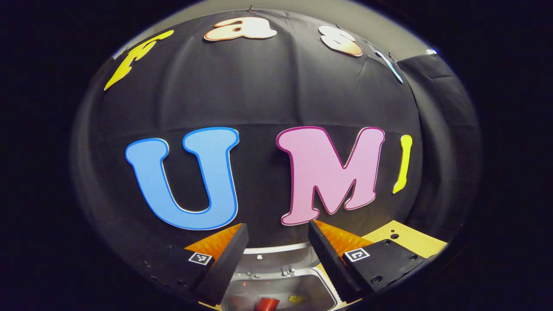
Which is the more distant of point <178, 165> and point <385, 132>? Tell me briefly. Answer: Out of point <178, 165> and point <385, 132>, the one further from the camera is point <385, 132>.
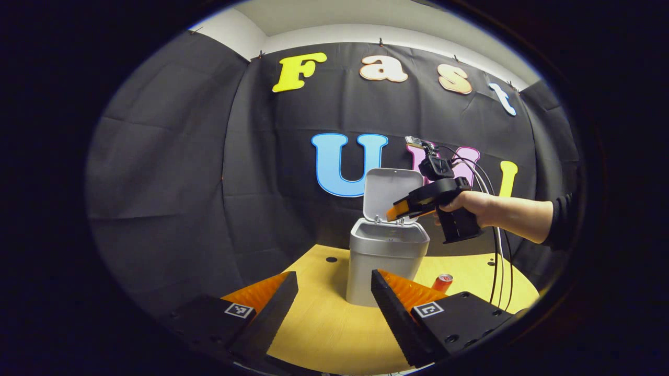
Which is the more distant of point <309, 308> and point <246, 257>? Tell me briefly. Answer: Out of point <309, 308> and point <246, 257>, the one further from the camera is point <246, 257>.
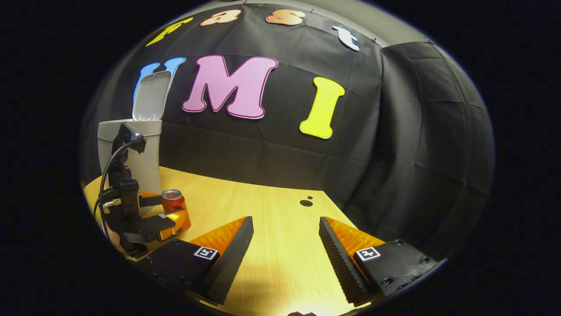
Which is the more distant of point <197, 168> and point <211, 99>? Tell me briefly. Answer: Out of point <197, 168> and point <211, 99>, the one further from the camera is point <197, 168>.
